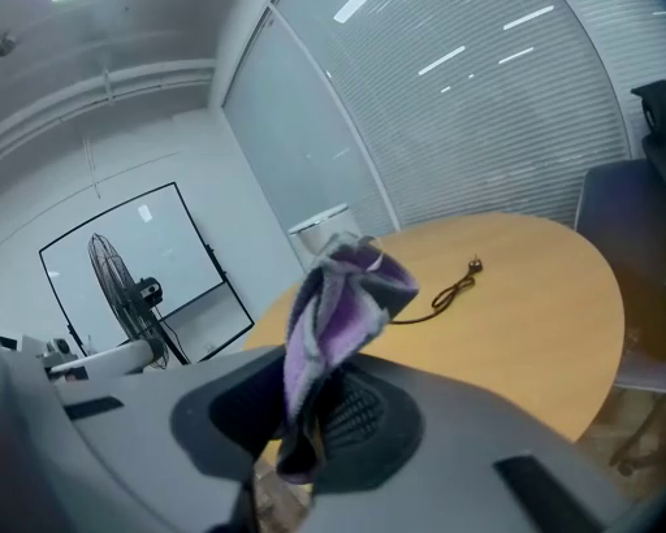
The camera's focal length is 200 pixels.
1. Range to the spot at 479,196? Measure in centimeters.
About 72.3 cm from the camera.
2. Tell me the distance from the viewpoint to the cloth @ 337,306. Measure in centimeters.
Looks like 7.4 cm.
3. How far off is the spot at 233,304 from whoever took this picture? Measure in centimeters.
160.0 cm.
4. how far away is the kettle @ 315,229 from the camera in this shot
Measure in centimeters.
Estimated at 33.6 cm.
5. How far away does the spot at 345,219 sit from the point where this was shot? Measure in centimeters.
About 35.9 cm from the camera.
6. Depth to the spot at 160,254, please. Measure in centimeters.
Estimated at 111.3 cm.
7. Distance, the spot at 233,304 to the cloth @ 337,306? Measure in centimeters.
The distance is about 179.1 cm.
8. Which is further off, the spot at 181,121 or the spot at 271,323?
My answer is the spot at 181,121.
